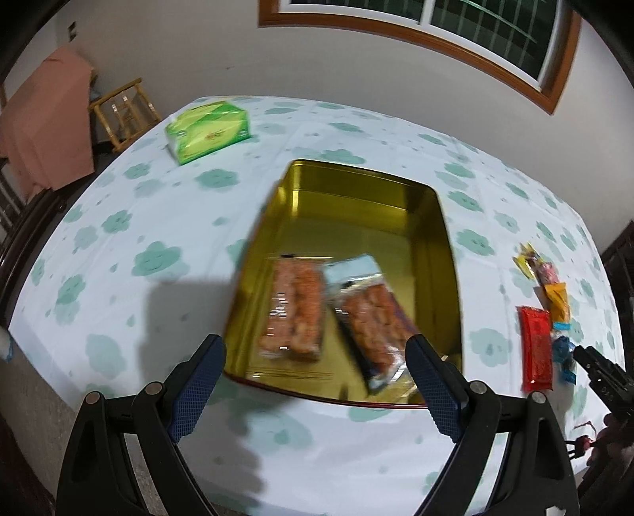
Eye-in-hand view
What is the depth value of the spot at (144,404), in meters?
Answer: 0.055 m
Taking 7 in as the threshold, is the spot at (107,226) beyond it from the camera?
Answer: Yep
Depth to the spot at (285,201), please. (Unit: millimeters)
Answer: 267 mm
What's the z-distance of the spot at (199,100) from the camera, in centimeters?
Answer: 51.6 cm
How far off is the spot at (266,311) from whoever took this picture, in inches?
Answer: 6.7 in
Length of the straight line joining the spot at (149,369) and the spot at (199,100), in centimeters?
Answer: 69.3 cm
